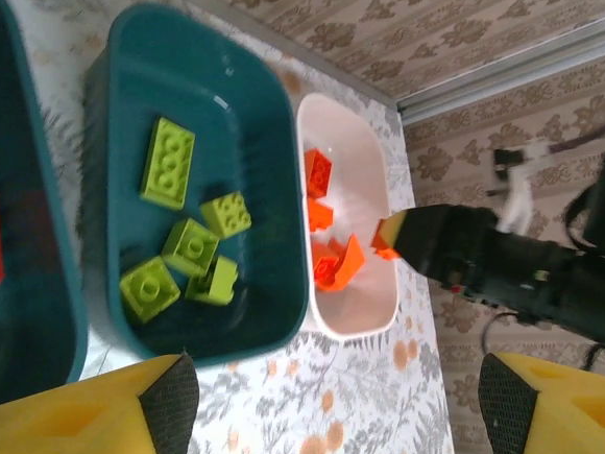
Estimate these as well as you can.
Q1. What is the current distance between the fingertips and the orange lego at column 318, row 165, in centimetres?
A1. 38.1 cm.

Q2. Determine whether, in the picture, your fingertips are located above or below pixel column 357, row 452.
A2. Above.

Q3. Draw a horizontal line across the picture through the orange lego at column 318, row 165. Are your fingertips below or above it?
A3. Below.

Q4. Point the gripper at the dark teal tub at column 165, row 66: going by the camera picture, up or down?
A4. Up.

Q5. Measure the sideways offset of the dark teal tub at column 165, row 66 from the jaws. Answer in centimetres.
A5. 13.6 cm left.

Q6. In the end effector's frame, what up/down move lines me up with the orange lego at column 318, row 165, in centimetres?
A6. 7.0 cm down.

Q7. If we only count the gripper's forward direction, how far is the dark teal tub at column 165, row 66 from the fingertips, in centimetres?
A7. 27.9 cm.

